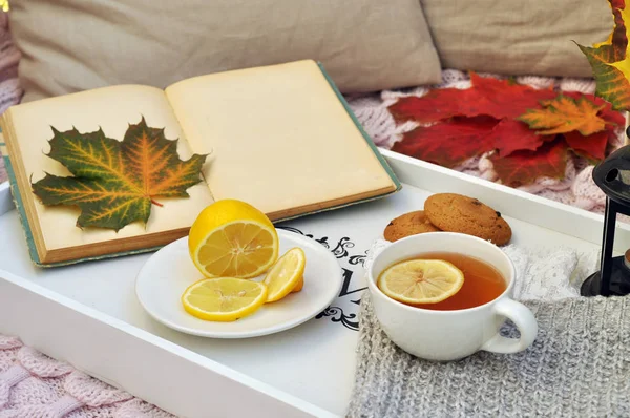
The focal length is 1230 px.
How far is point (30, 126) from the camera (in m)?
1.050
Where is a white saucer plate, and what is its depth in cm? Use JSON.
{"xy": [266, 319], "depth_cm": 87.9}
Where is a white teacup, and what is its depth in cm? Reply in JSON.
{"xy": [449, 322], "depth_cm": 78.8}
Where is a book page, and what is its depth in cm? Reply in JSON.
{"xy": [275, 137], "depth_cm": 105.9}
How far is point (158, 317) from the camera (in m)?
0.868
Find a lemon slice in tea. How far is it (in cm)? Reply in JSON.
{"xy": [421, 280], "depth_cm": 81.8}
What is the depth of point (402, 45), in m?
1.253
